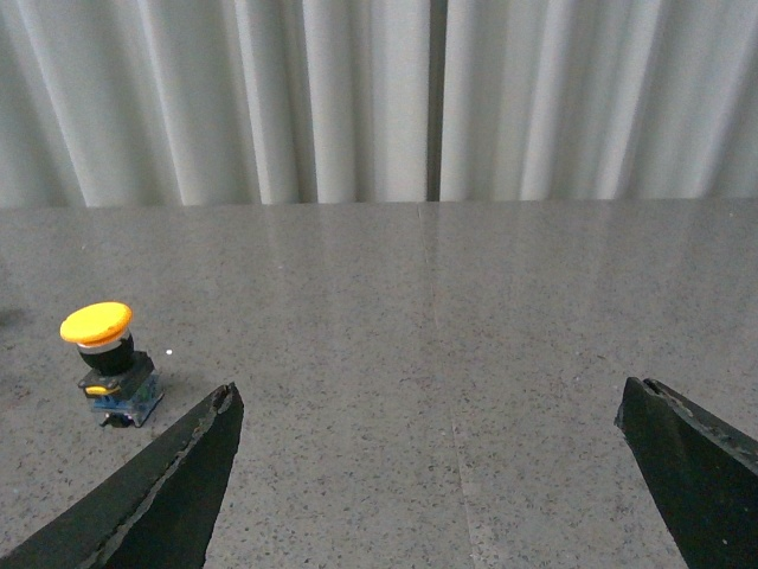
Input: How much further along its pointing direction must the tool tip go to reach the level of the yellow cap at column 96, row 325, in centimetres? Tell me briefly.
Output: 15.5cm or so.
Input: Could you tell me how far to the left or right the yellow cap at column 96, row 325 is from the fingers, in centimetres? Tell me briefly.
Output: Around 17.7cm to the left.
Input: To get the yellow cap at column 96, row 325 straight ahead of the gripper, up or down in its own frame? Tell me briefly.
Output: Go down.
